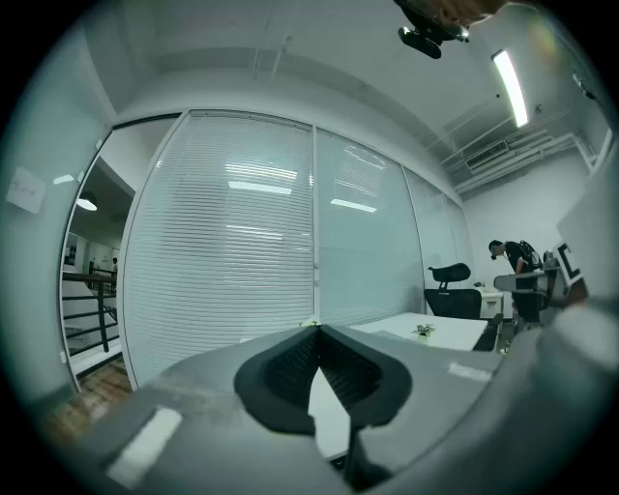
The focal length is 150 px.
What's the range from the camera to the point at 424,331?
18.1 inches.
Is it more than 16 inches from the camera to pixel 191,163? True or false?
True.
Give me the range from the camera to pixel 438,232.
57.4 inches.
When you look at this picture and think about how far things are from the camera, which would you say is nearer, pixel 345,129 or pixel 434,193?
Pixel 345,129.
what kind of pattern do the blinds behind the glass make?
They make a pattern of thin, closely spaced horizontal lines.
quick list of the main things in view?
A glass partition with blinds, a white table with a small plant, a black office chair, a ceiling light, a person in dark clothes and part of the gripper.
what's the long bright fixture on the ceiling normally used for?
lighting the room
